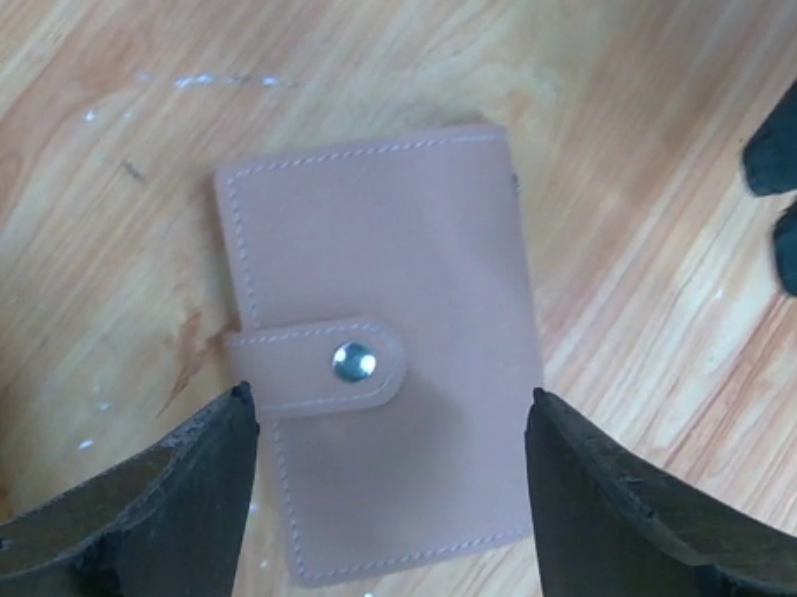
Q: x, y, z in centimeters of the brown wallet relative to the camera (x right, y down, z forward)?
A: -0.4, 0.8, 18.3
